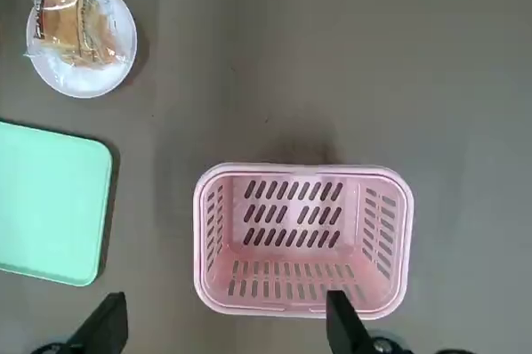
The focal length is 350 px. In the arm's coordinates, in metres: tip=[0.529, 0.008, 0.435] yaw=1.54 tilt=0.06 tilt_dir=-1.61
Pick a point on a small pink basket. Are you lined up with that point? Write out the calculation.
Small pink basket: at (286, 234)
Spot straight below the gripper: (259, 176)
Error right in the image: about 0.045 m
Error up in the image: about -0.101 m
Image right, in the arm's axes = (cos(yaw), sin(yaw)) = (cos(1.54), sin(1.54)) = (0.031, 1.000)
Image up, in the arm's axes = (-sin(yaw), cos(yaw)) = (-1.000, 0.031)
Move = error right * image right + error up * image up = 0.045 * (0.031, 1.000) + (-0.101) * (-1.000, 0.031) = (0.102, 0.042) m
Target = tip + move = (0.529, 0.008) + (0.102, 0.042) = (0.631, 0.050) m
Length of the move = sqrt(0.102^2 + 0.042^2) = 0.110 m
Lined up (within 0.02 m)? 0.110 >= 0.02, so no
